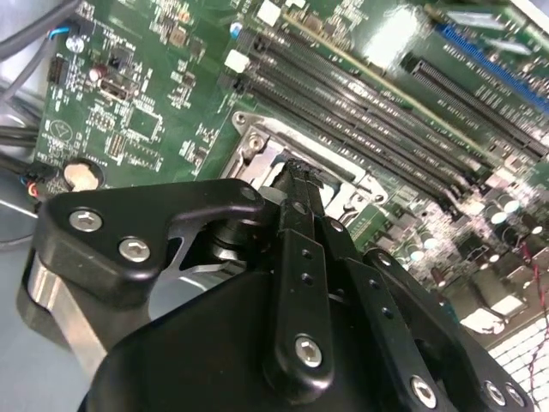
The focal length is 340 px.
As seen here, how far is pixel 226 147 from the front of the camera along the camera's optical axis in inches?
7.53

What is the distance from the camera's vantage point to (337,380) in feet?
0.220

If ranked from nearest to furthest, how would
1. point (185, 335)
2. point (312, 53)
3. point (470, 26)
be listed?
point (185, 335) → point (470, 26) → point (312, 53)

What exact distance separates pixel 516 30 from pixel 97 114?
18.8 centimetres

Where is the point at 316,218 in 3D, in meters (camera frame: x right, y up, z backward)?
(0.017, -0.005, -0.130)

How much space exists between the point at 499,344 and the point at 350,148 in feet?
0.533

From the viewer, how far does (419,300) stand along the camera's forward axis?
0.336 ft

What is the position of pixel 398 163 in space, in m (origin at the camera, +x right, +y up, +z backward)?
(0.071, 0.023, -0.191)

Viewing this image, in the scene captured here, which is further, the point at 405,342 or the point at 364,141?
the point at 364,141

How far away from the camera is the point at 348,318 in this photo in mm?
85

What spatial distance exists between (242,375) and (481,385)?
0.186ft

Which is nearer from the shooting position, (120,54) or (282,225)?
(282,225)

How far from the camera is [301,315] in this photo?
0.230ft

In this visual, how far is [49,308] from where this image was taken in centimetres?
7.2

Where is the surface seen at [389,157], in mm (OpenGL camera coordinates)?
(65, 26, -190)

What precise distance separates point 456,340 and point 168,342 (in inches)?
2.94

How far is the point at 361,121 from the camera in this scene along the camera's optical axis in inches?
7.01

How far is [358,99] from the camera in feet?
0.564

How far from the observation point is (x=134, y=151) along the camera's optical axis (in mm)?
195

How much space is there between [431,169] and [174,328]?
0.171 m

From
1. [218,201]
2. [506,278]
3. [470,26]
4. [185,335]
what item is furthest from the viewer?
[506,278]

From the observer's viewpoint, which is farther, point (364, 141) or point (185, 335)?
point (364, 141)

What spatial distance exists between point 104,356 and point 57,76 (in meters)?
0.162
